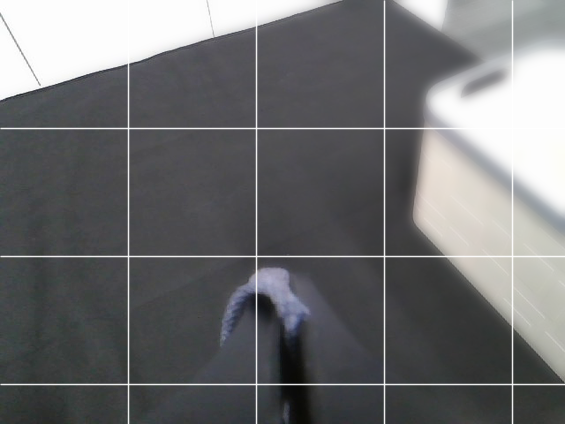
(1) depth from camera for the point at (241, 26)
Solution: 40.9 inches
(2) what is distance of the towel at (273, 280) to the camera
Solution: 4.4 inches
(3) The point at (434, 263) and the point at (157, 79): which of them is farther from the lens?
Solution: the point at (157, 79)
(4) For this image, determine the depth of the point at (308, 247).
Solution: 24.3 inches
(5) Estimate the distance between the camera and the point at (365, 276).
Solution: 22.9 inches
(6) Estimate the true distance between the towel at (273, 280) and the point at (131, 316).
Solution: 20.2 inches
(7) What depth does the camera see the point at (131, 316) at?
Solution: 22.4 inches
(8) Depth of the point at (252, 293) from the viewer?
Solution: 4.2 inches
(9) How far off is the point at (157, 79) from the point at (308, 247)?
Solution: 21.0 inches
